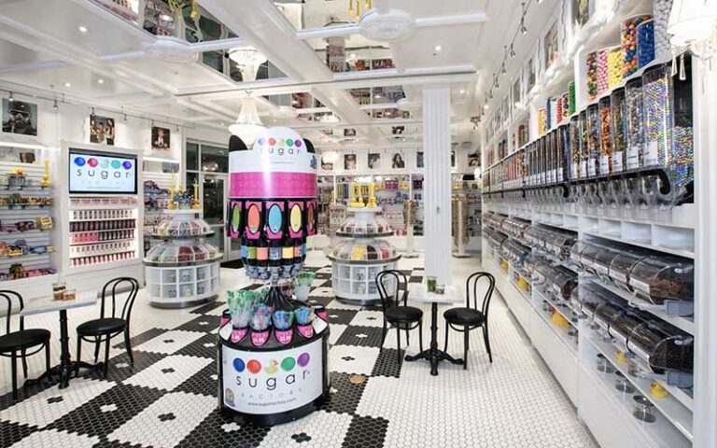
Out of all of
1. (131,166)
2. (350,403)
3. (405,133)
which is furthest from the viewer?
(405,133)

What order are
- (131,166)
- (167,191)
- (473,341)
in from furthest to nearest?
1. (167,191)
2. (131,166)
3. (473,341)

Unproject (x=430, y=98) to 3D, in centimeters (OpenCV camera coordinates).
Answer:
(118, -205, 670)

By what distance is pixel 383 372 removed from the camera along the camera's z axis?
4039 millimetres

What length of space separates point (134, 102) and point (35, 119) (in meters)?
1.54

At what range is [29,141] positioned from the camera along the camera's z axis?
666cm

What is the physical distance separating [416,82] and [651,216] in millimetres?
4730

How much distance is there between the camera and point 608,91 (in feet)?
8.23

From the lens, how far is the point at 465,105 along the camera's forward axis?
8297mm

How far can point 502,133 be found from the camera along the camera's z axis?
6.88 metres

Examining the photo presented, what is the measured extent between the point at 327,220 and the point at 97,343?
985cm

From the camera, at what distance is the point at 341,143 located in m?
13.1

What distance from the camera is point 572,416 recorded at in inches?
126

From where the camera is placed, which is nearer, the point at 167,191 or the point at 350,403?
the point at 350,403

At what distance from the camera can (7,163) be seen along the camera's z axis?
642cm

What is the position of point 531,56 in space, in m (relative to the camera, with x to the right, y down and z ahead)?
(2.00, -1.93, 4.75)

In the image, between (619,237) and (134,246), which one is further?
(134,246)

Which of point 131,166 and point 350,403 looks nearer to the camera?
point 350,403

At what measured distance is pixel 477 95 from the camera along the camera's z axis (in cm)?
758

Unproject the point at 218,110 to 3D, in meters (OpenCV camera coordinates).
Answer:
(-2.83, -2.30, 8.33)

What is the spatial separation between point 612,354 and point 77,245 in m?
7.87

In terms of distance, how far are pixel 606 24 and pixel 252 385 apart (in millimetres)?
3442

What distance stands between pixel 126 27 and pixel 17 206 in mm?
3826
